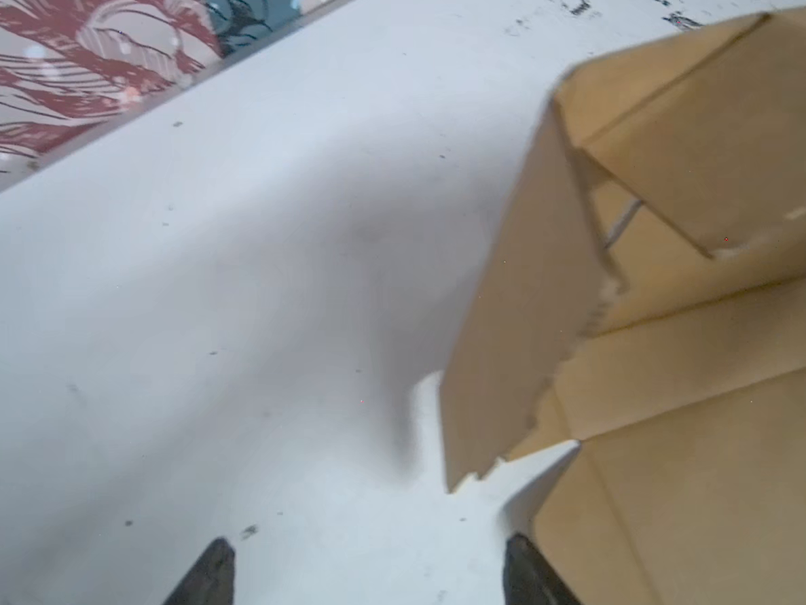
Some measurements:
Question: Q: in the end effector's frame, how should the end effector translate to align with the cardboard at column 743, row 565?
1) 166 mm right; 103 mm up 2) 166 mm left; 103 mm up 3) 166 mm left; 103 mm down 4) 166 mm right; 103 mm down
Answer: 4

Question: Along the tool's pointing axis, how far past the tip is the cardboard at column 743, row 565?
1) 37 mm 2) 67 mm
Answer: 2

